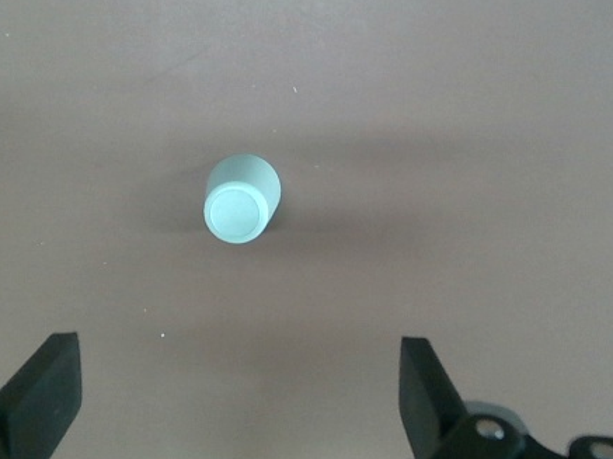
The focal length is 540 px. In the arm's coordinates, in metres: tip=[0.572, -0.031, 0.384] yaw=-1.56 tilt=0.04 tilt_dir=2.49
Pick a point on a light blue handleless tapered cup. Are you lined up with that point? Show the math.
Light blue handleless tapered cup: pixel (244, 184)
Spot straight below the gripper: (276, 153)
Gap right in the picture ≈ -0.025 m
Gap up in the picture ≈ -0.014 m
Picture right, in the arm's axes = (cos(yaw), sin(yaw)) = (cos(-1.56), sin(-1.56)) = (0.011, -1.000)
Picture up, in the arm's axes = (-sin(yaw), cos(yaw)) = (1.000, 0.011)
Move = gap right · picture right + gap up · picture up = -0.025 · (0.011, -1.000) + (-0.014) · (1.000, 0.011) = (-0.014, 0.025) m
Goal = tip + move = (0.572, -0.031) + (-0.014, 0.025) = (0.558, -0.006) m
Distance to move = √((-0.014)² + 0.025²) = 0.029 m
Lined up (within 0.02 m)? 0.029 ≥ 0.02, so no
